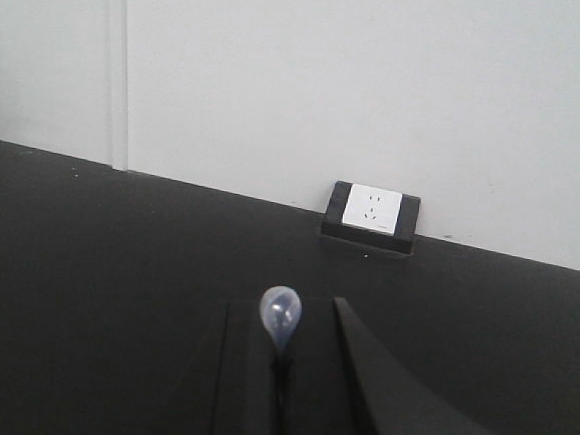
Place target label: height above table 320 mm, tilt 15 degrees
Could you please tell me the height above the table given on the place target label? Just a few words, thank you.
320 mm

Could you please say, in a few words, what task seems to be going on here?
Possibly holding or moving a small pale-tipped object

Quick one: the spot located at column 280, row 315 or the spot at column 420, row 148, which is farther out from the camera?
The spot at column 420, row 148.

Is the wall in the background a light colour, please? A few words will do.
Yes, it is.

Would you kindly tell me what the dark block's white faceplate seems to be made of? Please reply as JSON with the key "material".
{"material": "plastic"}

